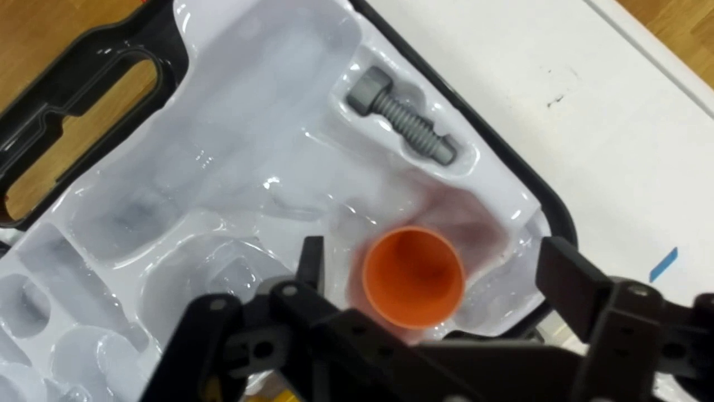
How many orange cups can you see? One
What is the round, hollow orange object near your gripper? An orange cup
how far is it pixel x=92, y=44 to pixel x=229, y=349
(in centimeters) Just the number. 16.6
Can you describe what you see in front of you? My black gripper is over a case with a shiny, pale molded tray inside and a black handle on one side. A grey toy-like bolt rests in one of the tray's recesses, and an orange cup sits near my fingers. The case is on a white surface, with wooden flooring visible at the corners.
Depth order question: does pixel x=92, y=44 come after pixel x=452, y=61 going away from the camera? Reply YES or NO. NO
Can you estimate how far the grey bolt at x=399, y=114 is from the toolbox at x=251, y=140, in centimeters? Just the number. 8.1
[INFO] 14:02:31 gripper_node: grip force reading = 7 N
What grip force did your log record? The log recorded a grip force of 7 N.
Which lies at the greater depth: the toolbox at x=251, y=140 or the grey bolt at x=399, y=114? toolbox
